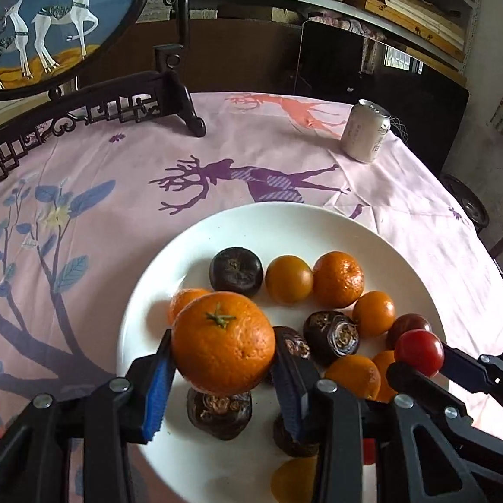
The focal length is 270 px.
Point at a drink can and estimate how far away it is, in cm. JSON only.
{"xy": [367, 128], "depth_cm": 30.0}
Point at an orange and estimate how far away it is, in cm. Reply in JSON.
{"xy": [223, 337], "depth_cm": 9.3}
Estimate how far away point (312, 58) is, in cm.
202.7
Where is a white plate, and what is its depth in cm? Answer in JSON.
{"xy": [223, 477], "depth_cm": 12.7}
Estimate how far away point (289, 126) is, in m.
0.384
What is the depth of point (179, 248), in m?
0.194
